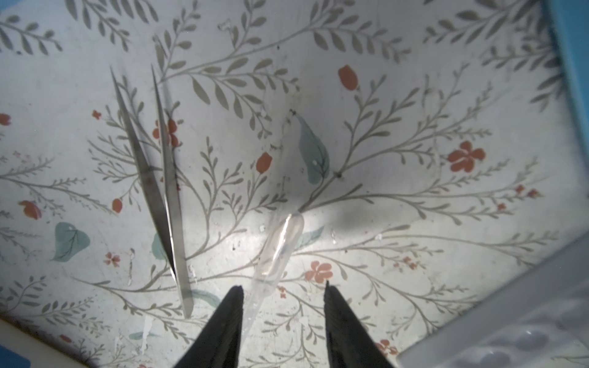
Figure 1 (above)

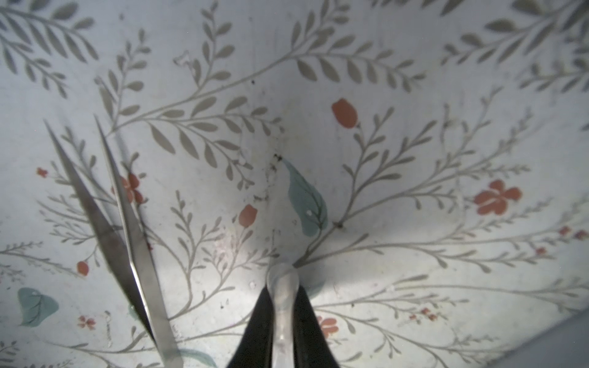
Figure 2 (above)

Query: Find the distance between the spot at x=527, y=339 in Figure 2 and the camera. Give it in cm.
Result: That's 10.0 cm.
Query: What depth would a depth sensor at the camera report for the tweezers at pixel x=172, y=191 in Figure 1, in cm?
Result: The tweezers at pixel x=172, y=191 in Figure 1 sits about 10.7 cm away.
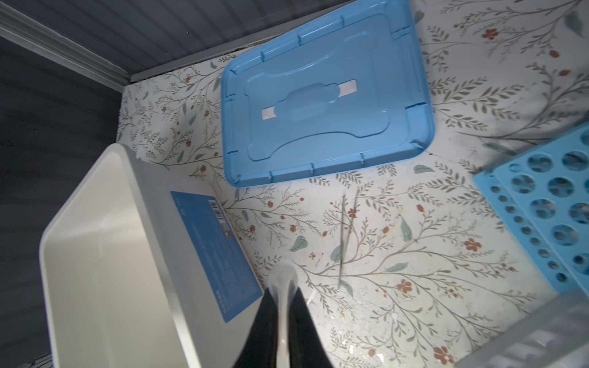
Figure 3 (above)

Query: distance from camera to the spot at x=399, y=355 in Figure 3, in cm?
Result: Depth: 25.9 cm.
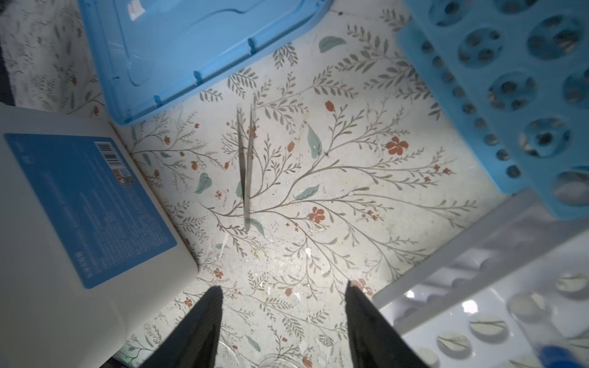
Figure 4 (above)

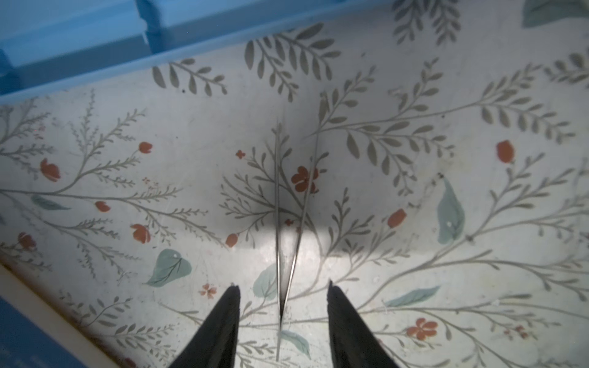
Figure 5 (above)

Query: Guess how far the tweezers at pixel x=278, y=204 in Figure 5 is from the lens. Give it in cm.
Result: 10.4 cm.
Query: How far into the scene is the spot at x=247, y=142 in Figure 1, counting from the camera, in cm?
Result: The spot at x=247, y=142 in Figure 1 sits about 9.7 cm away.
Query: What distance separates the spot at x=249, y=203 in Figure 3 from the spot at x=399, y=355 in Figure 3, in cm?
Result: About 29.1 cm.
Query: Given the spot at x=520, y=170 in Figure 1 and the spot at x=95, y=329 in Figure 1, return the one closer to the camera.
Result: Should be the spot at x=520, y=170 in Figure 1.
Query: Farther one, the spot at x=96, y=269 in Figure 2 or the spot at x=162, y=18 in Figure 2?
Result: My answer is the spot at x=96, y=269 in Figure 2.
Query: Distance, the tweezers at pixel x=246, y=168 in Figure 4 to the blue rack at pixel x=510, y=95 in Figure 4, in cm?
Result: roughly 20.3 cm
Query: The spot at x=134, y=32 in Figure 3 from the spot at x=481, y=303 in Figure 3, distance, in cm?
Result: I get 75.3 cm.
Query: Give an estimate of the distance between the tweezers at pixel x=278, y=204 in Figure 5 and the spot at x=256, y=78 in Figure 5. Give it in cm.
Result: roughly 5.5 cm
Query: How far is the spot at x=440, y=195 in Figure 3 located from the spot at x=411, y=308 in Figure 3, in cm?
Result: Estimated: 13.9 cm.
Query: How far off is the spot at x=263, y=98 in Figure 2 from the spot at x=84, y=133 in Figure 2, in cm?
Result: approx 6.5 cm
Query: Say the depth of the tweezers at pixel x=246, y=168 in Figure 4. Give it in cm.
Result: 23.2 cm.
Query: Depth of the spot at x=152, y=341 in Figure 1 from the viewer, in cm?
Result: 15.0 cm or so.
